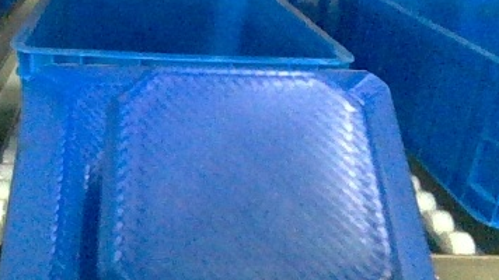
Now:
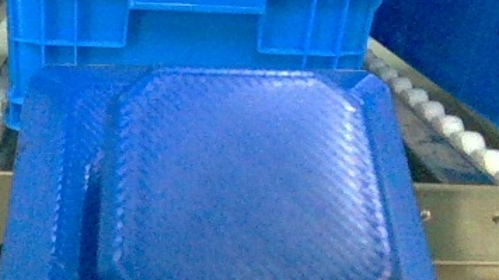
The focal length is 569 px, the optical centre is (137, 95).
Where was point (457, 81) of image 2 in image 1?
[417, 143]
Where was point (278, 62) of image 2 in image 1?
hidden
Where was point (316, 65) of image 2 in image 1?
hidden
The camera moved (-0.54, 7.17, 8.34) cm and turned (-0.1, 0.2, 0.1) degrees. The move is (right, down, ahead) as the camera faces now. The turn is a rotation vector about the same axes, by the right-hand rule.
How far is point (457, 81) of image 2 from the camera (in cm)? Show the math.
Same point in image 1: (417, 143)
Lens distortion: small
With the camera's turn undone = (417, 143) rotated by (0.1, -0.2, -0.1) degrees = (415, 141)
Disparity in y = 141 − 81 = 60 px
Pixels from centre = 141 − 95 = 46 px
Depth = (focal length × move down − pixels from centre × move ahead) ÷ disparity = (569 × 7.17 − 46 × 8.34) ÷ 60 = (4079.73 − 383.64) ÷ 60 = 3696.09 ÷ 60 = 61.6 cm
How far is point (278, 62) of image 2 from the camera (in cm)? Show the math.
Same point in image 1: hidden, so can't triangulate
Estimated depth ≈ 46.7 cm
